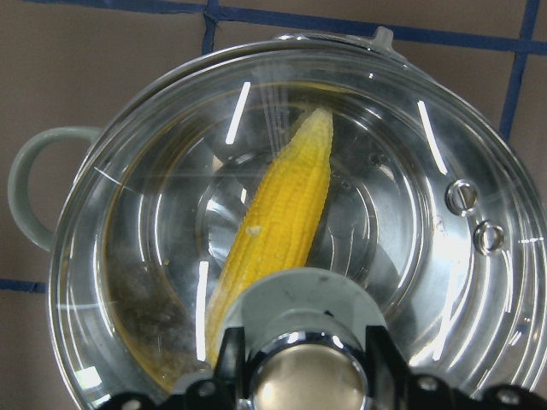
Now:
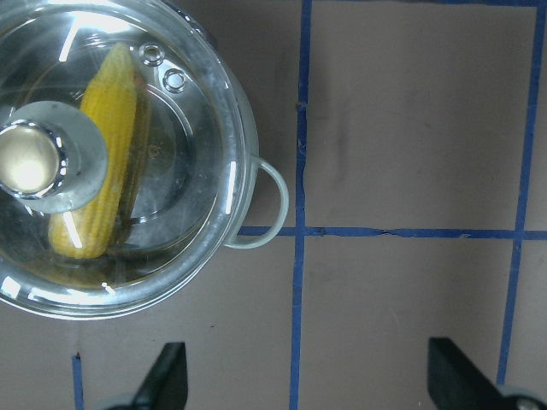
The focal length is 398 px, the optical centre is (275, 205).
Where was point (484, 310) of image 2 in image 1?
out of view
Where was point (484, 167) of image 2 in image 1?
out of view
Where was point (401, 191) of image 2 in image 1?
out of view
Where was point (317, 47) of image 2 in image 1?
[525, 113]
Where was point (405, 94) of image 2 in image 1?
out of view
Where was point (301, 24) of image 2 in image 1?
[511, 83]
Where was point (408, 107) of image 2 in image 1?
out of view
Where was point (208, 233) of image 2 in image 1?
hidden
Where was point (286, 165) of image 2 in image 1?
hidden
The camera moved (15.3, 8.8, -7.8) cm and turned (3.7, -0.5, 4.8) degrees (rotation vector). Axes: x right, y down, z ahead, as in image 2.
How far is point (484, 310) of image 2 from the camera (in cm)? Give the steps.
Match in image 1: out of view, so can't triangulate
Depth ≈ 43.7 cm
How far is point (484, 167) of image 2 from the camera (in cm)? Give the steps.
Match in image 1: out of view, so can't triangulate
Depth ≈ 41.4 cm
